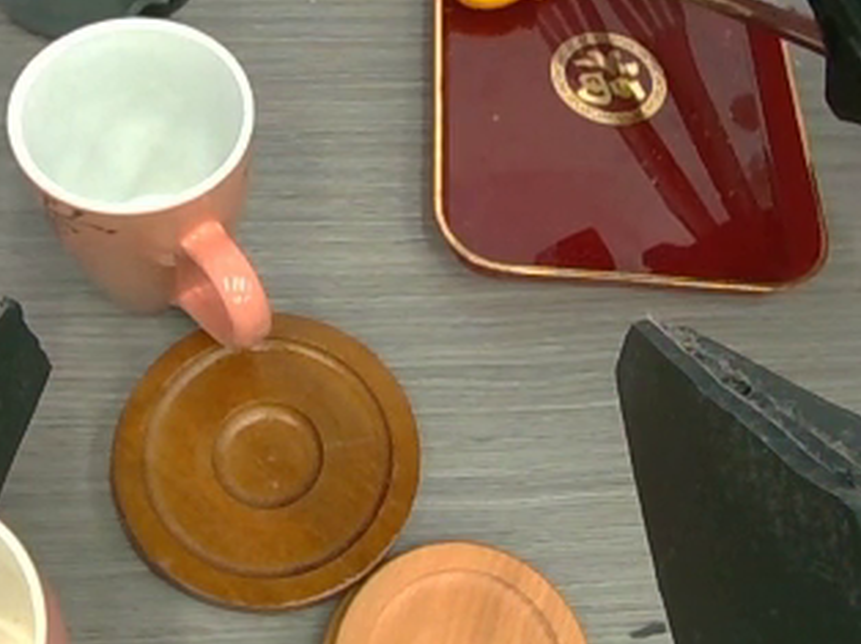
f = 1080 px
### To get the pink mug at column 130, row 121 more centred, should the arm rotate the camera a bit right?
No

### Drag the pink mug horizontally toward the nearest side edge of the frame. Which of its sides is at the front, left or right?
Left

